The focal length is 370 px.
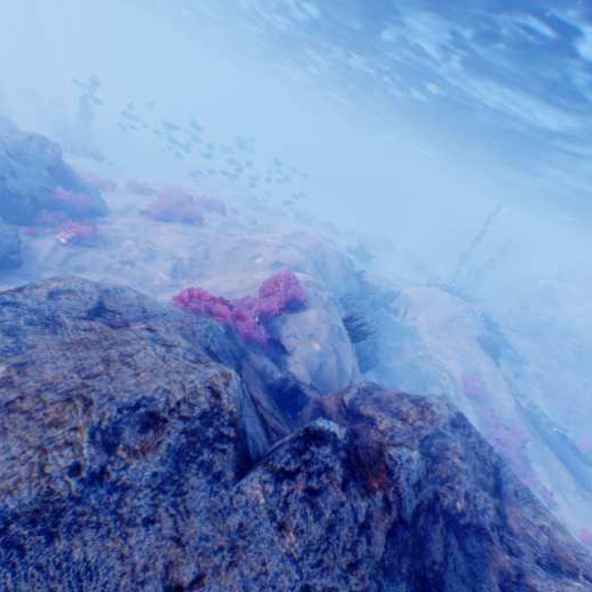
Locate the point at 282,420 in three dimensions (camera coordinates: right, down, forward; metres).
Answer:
(-0.21, 1.91, 5.46)

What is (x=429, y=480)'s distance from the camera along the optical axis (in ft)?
12.9

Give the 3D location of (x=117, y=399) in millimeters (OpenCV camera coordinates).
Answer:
(-1781, 1041, 3630)

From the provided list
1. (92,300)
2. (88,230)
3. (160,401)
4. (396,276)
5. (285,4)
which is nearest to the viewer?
(160,401)

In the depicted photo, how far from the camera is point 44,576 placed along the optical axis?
253 centimetres

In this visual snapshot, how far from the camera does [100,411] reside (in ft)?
11.4

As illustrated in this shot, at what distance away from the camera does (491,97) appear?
18.8 metres

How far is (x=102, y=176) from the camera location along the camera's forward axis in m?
23.0

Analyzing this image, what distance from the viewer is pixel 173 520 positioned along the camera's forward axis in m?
3.01

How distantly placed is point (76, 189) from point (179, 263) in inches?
251

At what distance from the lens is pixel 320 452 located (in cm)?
353

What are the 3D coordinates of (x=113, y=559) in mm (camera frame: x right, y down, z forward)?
(-1402, 2037, 2731)

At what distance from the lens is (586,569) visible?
4352mm

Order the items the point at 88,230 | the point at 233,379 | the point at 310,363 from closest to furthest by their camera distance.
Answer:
the point at 233,379 → the point at 310,363 → the point at 88,230

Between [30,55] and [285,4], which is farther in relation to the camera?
[30,55]

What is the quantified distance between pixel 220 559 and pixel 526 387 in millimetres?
21118

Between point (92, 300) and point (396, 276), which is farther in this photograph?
point (396, 276)

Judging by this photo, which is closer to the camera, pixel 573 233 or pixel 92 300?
pixel 92 300

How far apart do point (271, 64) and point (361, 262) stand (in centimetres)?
2639

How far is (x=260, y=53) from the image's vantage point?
37.9 meters

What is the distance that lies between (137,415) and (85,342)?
5.82ft

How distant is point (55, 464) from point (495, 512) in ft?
17.1

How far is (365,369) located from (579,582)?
9.21 metres
